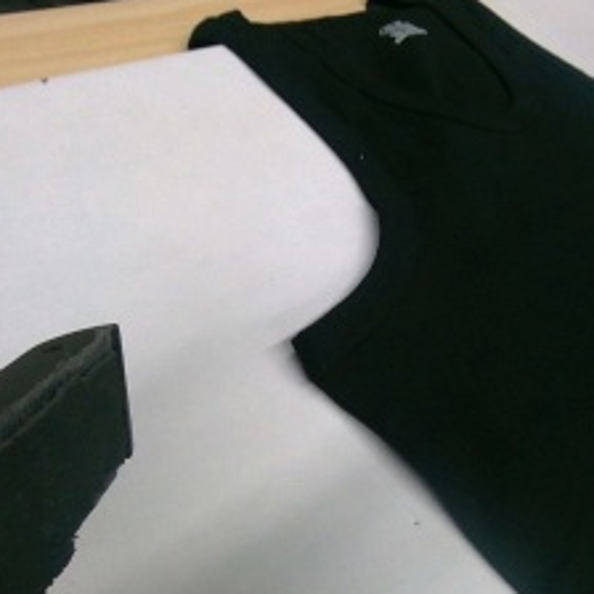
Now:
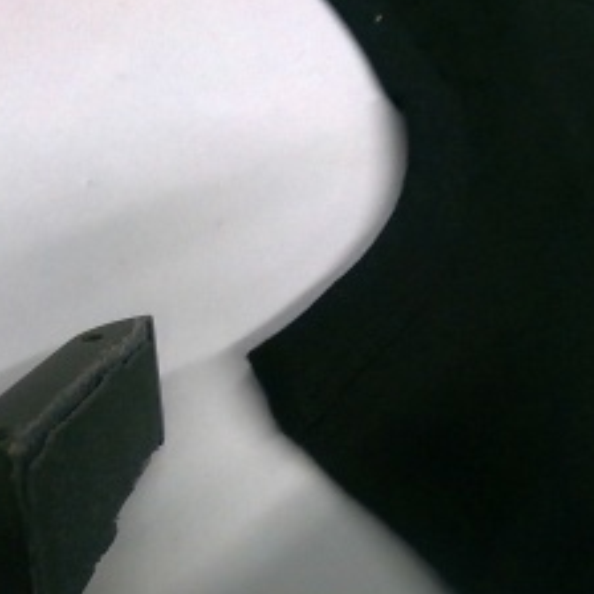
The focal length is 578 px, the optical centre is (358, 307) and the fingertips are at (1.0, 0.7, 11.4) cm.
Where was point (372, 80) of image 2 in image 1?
[359, 193]
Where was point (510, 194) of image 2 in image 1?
[443, 257]
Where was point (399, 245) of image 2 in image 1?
[371, 288]
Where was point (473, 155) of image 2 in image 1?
[419, 235]
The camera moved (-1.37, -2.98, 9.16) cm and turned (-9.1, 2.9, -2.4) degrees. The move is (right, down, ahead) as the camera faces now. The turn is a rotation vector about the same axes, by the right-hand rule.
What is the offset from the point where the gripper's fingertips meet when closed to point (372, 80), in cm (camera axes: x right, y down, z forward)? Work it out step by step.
Match in image 1: (359, 193)
Lens distortion: small
With the camera's turn undone = (359, 193) rotated by (9.1, -2.9, 2.4) degrees = (336, 93)
Parallax in x = 336 - 372 = -36 px
Pixels from centre = 336 - 358 = -22 px
Depth = (focal length · move right - pixels from centre · move ahead) / parallax = (578 · (-1.37) - (-22) · 9.16) / (-36) = (-791.86 - (-201.52)) / (-36) = -590.34 / (-36) = 16.4 cm
Right of the camera = (x - centre x) · depth / focal length = (372 - 358) · 16.4 / 578 = 0.4 cm
Down from the camera = (y - centre y) · depth / focal length = (80 - 307) · 16.4 / 578 = -6.4 cm
Offset = (right, down, depth) - fingertips = (0.4, -6.4, 16.4) - (1.0, 0.7, 11.4) = (-0.6, -7.1, 5.0) cm
Between the fingers? no
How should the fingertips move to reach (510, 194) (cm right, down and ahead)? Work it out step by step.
Match in image 1: (443, 257)
Lens distortion: small
With the camera's turn undone = (443, 257) rotated by (9.1, -2.9, 2.4) degrees = (419, 166)
Parallax in x = 419 - 510 = -91 px
Pixels from centre = 419 - 358 = 61 px
Depth = (focal length · move right - pixels from centre · move ahead) / parallax = (578 · (-1.37) - 61 · 9.16) / (-91) = (-791.86 - 558.76) / (-91) = -1350.62 / (-91) = 14.8 cm
Right of the camera = (x - centre x) · depth / focal length = (510 - 358) · 14.8 / 578 = 3.9 cm
Down from the camera = (y - centre y) · depth / focal length = (194 - 307) · 14.8 / 578 = -2.9 cm
Offset = (right, down, depth) - fingertips = (3.9, -2.9, 14.8) - (1.0, 0.7, 11.4) = (2.9, -3.6, 3.4) cm
Between the fingers? no
